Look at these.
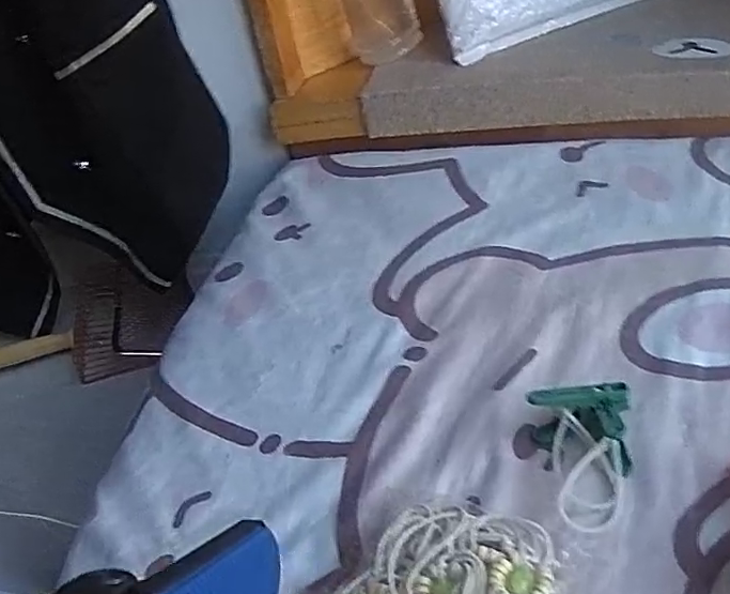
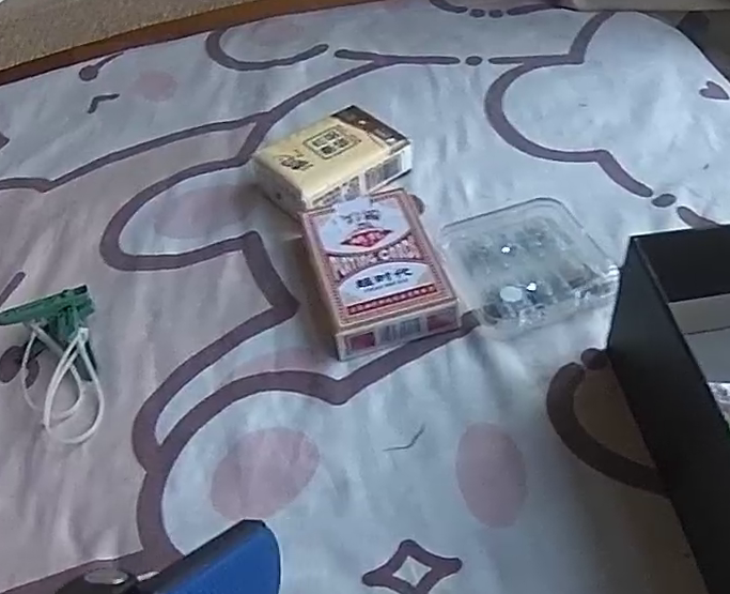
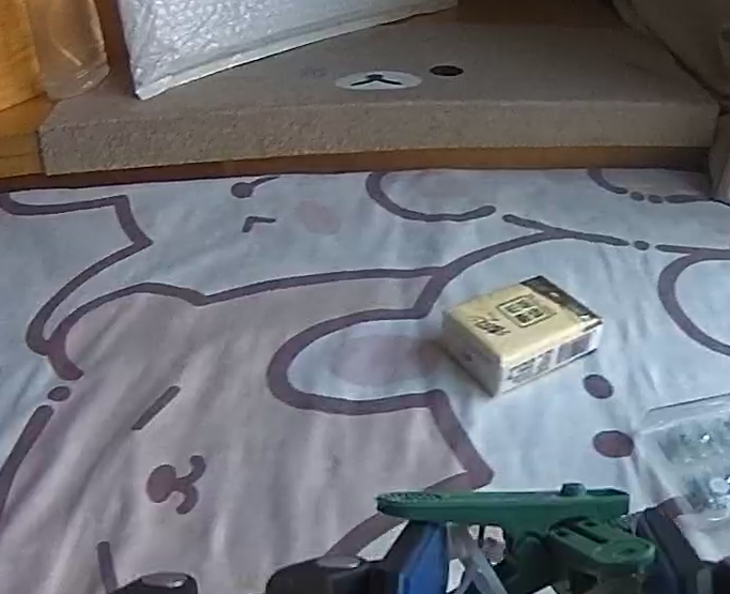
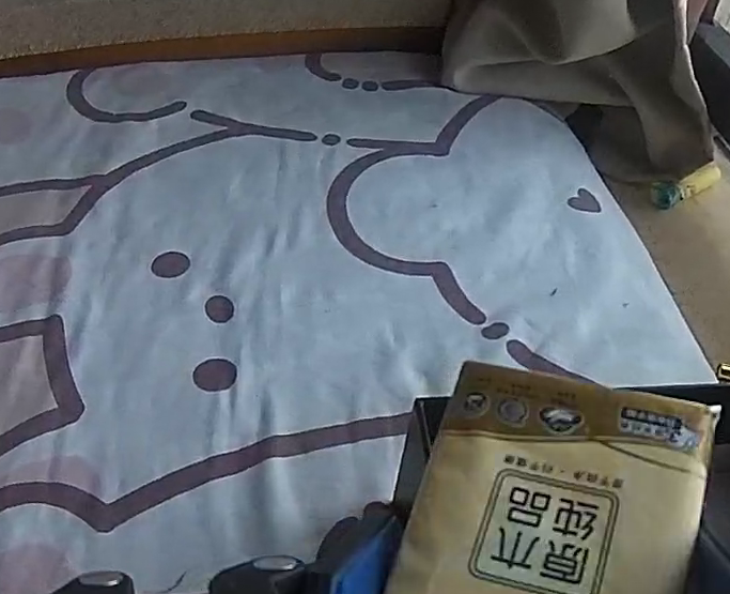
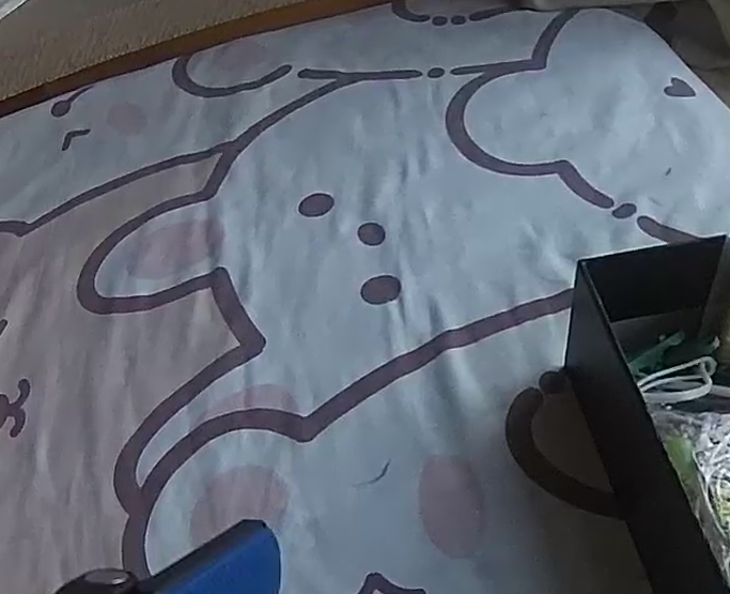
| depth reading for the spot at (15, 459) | 38.3 centimetres. |
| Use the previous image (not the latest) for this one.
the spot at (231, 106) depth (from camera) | 54.6 centimetres. |
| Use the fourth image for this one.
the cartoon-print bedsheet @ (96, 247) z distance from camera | 43.2 centimetres. |
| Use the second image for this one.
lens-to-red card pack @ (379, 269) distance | 38.1 centimetres. |
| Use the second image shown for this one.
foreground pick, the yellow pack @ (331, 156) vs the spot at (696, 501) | The spot at (696, 501). |
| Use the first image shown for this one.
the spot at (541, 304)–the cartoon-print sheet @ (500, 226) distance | 9.7 centimetres. |
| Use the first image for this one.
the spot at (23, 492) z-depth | 70.9 centimetres. |
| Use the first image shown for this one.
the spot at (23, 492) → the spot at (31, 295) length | 24.4 centimetres. |
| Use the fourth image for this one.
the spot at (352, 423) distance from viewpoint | 35.9 centimetres. |
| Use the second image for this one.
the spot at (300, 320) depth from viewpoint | 38.7 centimetres. |
